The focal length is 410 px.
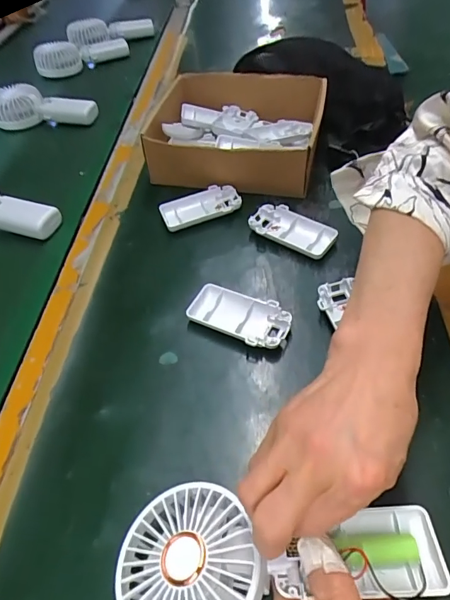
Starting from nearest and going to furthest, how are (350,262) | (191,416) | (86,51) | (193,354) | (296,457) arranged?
(296,457) < (191,416) < (193,354) < (350,262) < (86,51)

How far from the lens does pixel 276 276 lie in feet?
1.431

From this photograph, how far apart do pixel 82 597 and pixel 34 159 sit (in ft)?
2.549

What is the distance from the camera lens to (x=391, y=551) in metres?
0.232

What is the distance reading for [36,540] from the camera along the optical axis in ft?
0.947

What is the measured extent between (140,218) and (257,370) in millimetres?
254

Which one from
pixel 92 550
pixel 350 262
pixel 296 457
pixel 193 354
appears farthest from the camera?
pixel 350 262

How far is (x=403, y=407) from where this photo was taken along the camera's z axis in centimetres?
22.0

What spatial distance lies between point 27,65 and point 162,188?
1.769 ft

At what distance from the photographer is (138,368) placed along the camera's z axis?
1.226ft

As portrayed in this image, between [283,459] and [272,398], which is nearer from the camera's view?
[283,459]

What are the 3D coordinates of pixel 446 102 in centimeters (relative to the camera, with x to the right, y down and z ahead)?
(15.3, -13.6, 28.4)

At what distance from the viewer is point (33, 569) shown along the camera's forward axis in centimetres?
27.8

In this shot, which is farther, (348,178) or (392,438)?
(348,178)

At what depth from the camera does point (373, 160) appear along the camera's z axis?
373 millimetres

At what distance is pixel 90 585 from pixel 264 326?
24.0cm

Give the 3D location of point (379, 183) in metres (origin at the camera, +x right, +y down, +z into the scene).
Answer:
(0.119, -0.090, 0.318)

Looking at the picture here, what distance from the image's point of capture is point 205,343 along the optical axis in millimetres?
389

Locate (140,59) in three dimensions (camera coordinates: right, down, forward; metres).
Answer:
(-0.184, -0.527, 0.904)

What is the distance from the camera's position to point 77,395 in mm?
351

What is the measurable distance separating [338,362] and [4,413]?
28.4 cm

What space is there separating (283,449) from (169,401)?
155 mm

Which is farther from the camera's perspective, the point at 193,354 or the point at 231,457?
the point at 193,354
